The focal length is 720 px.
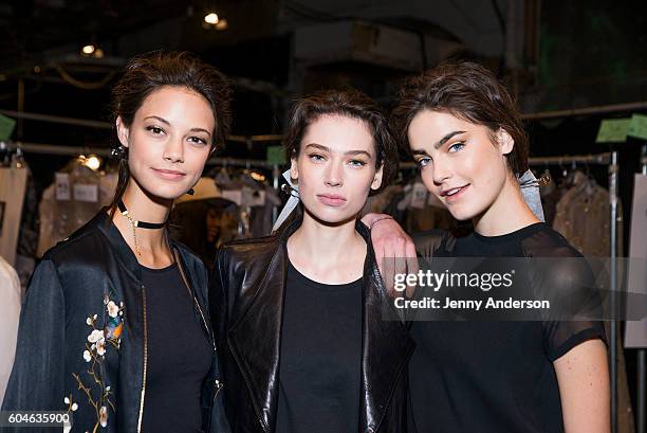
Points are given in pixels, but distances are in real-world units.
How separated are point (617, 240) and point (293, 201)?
2320mm

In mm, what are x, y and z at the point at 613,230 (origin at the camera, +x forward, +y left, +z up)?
(3809, -1543, -73)

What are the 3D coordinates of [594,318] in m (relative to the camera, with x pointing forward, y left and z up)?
(1.76, -0.67, -0.25)

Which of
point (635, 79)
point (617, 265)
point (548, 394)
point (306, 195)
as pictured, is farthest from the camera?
point (635, 79)

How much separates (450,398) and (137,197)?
42.6 inches

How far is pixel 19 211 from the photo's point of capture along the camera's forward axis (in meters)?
4.27

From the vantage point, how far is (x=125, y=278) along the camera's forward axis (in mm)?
2018

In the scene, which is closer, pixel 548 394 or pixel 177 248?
pixel 548 394

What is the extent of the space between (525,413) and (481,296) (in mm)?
334

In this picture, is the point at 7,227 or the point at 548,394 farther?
the point at 7,227

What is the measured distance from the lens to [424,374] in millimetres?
2057

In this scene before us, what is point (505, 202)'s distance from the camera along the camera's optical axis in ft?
6.57

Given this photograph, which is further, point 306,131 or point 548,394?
point 306,131

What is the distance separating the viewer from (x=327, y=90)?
2.31m

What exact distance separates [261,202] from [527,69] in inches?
110

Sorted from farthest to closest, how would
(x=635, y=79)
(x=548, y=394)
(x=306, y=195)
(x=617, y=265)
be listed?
1. (x=635, y=79)
2. (x=617, y=265)
3. (x=306, y=195)
4. (x=548, y=394)

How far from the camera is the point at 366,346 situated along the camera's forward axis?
2.07 m

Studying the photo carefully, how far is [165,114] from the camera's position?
2100 mm

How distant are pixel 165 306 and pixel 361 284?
0.59m

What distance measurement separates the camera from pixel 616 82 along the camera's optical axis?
5793 millimetres

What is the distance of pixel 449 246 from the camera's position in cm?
217

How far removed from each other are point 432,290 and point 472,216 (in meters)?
0.29

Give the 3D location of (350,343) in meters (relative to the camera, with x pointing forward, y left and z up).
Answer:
(2.10, -0.08, -0.37)
